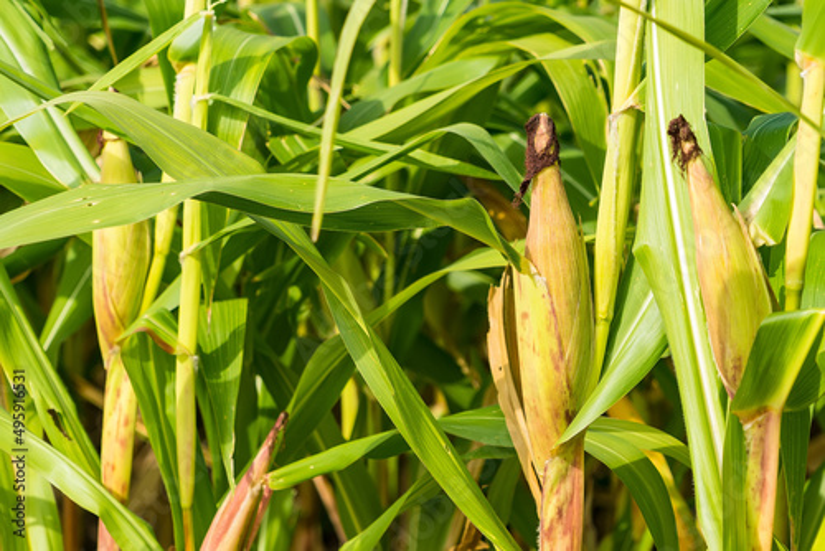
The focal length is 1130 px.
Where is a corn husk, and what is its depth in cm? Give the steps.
Position in the image: (721, 266)
Edge pixels: (685, 121), (735, 391)
Apparent size = sqrt((735 - 685)^2 + (391 - 121)^2) = 275 px
Real size: about 20.5 cm
Distance = focal length * real size / apparent size = 1130 * 20.5 / 275 = 84.2 cm
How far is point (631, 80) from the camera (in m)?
0.940
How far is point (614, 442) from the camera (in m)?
1.022
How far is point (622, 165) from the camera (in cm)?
92.2
